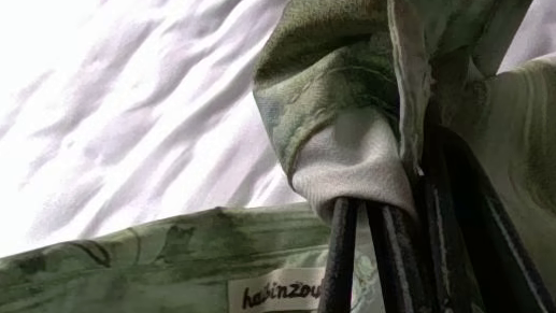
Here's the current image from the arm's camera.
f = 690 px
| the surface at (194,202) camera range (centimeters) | 52.6 |
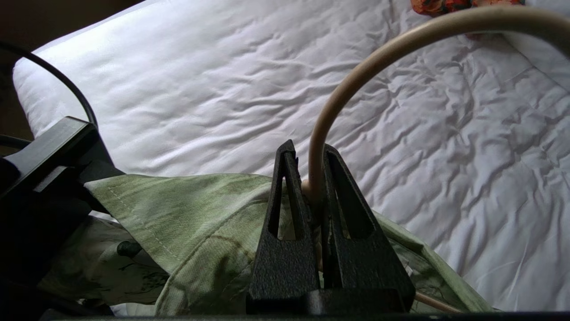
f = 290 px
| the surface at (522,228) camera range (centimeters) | 54.2 |
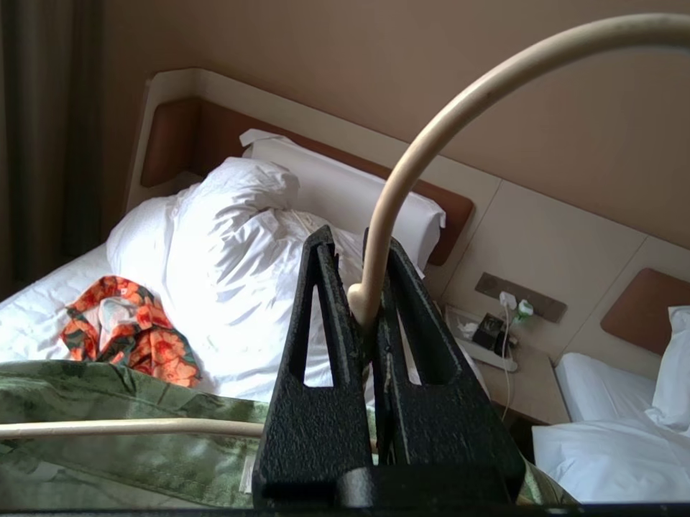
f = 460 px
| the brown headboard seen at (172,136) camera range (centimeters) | 162.0 |
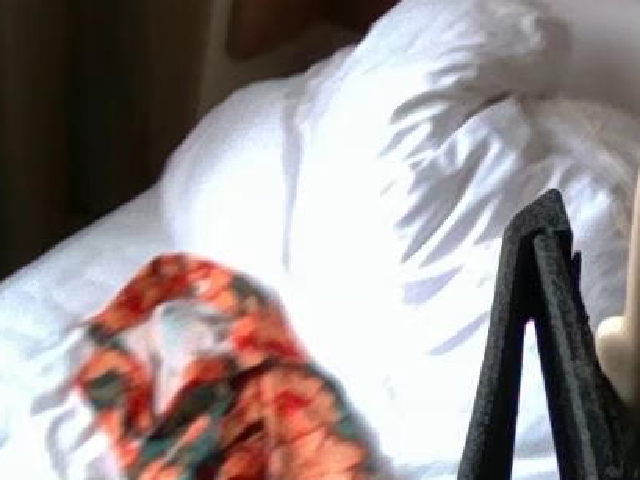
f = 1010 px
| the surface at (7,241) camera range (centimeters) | 223.3 |
